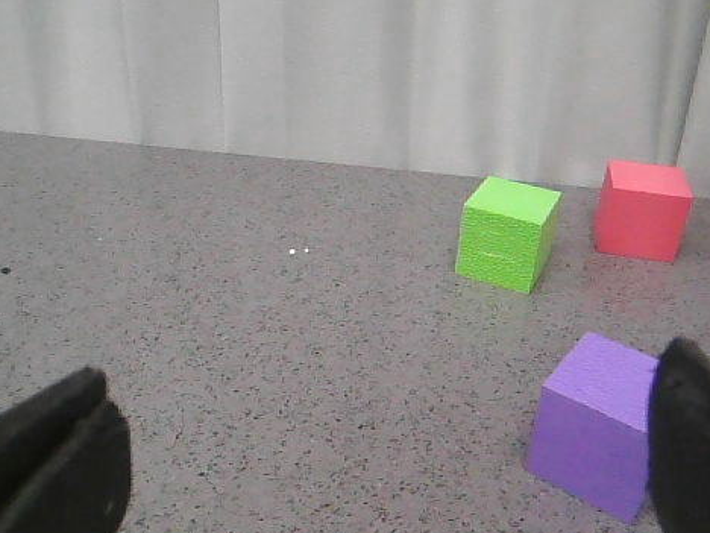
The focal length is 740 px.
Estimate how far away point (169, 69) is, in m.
0.712
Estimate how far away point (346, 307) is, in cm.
52.7
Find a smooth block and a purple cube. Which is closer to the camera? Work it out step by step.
Smooth block: pixel (647, 198), depth ≈ 58.8 cm
Purple cube: pixel (586, 448), depth ≈ 37.2 cm
Depths: 37.2 < 58.8
Closer: purple cube
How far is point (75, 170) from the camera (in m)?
0.689
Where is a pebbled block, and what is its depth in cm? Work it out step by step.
Pixel: (508, 220)
Opposite edges: (494, 283), (518, 183)
Size in pixels = √((518 − 494)² + (283 − 183)²) = 103 px
True size ≈ 8.1 cm
Depth = focal length × true size ÷ size in pixels = 740 × 8.1 ÷ 103 = 58.2 cm
